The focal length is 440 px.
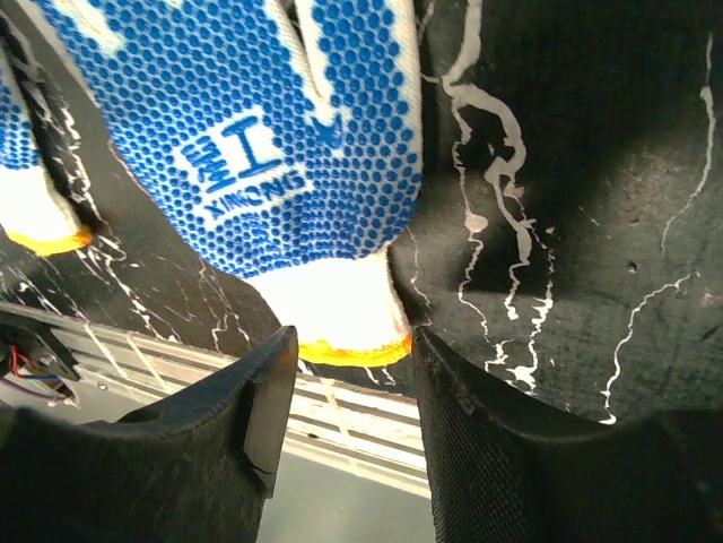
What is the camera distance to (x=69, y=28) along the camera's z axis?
0.421 ft

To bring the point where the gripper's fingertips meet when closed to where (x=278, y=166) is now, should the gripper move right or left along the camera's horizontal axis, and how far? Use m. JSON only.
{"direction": "left", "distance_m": 0.025}

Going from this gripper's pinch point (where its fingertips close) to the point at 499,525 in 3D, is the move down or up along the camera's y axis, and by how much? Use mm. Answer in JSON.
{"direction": "down", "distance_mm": 18}

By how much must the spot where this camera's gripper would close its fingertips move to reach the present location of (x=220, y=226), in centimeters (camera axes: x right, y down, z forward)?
(-5.2, -3.8, 2.0)

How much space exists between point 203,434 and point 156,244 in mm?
178

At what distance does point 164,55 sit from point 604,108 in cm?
12.2

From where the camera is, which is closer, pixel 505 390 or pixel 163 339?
pixel 505 390

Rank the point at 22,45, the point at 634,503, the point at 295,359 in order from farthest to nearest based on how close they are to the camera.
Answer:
the point at 22,45 > the point at 295,359 > the point at 634,503

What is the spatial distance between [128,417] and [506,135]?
10.7 cm

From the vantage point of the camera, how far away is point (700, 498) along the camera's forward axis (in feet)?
0.101

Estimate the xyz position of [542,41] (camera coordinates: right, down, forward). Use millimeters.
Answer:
(41, -53, 99)

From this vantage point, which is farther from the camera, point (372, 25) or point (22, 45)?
point (22, 45)

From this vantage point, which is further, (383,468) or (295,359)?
(383,468)

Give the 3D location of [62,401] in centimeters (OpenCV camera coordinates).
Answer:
(-33.4, 13.9, 48.8)

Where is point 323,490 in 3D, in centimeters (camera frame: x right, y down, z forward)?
(-2.9, 16.2, 33.5)

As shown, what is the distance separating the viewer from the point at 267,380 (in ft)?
0.340

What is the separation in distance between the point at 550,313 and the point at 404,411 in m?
0.104

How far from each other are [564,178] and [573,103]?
0.065 ft

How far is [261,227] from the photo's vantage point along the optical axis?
6.41 inches

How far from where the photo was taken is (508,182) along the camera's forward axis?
0.407 feet

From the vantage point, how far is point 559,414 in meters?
0.076

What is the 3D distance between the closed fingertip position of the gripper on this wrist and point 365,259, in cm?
2.6

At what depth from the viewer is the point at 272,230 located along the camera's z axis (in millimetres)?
161

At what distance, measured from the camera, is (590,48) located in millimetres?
97

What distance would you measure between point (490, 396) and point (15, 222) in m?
0.267

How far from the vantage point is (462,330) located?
0.556ft

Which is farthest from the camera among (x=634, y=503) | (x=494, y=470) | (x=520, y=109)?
(x=520, y=109)
